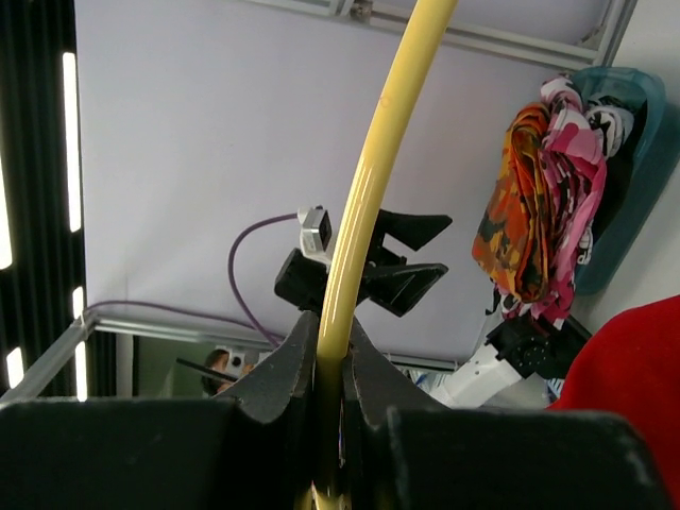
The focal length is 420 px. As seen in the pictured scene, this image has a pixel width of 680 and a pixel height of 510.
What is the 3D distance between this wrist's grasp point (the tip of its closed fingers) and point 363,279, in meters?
0.340

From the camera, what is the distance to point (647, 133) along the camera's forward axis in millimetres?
517

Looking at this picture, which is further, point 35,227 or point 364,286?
point 35,227

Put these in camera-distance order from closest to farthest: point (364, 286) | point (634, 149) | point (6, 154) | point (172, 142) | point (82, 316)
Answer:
point (364, 286), point (634, 149), point (172, 142), point (82, 316), point (6, 154)

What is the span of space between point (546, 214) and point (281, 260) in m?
0.538

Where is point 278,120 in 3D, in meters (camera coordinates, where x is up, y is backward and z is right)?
(0.260, -0.782, -0.115)

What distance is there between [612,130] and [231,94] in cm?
60.9

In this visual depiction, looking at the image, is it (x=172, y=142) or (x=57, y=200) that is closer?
(x=172, y=142)

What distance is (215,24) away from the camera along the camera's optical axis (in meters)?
0.709

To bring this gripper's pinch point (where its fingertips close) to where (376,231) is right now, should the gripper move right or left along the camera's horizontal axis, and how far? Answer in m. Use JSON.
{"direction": "right", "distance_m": 0.053}

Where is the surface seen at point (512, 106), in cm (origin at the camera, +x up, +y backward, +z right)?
(28.9, -78.7, 32.9)

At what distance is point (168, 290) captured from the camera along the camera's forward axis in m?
0.922

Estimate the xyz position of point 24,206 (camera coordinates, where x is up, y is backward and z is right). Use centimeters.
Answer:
(28.6, -226.2, -173.2)

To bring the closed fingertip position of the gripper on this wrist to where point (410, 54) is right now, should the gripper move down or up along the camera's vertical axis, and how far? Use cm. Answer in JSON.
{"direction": "up", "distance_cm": 5.8}

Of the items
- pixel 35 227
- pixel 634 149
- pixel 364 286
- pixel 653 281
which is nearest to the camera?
pixel 364 286

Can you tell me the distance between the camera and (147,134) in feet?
2.566

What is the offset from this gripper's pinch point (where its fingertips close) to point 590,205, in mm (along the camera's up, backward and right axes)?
(86, -364, 315)

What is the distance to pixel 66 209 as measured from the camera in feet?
8.522

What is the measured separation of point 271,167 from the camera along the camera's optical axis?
2.687ft

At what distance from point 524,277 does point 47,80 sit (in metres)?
2.687

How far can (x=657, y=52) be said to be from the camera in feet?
2.033

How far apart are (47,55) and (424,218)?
259.8 centimetres

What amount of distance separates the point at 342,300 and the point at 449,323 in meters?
0.947

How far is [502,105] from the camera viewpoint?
78.6 cm

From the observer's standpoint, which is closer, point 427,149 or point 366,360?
point 366,360

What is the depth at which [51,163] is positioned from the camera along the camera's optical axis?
2.399 metres

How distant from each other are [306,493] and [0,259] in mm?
2717
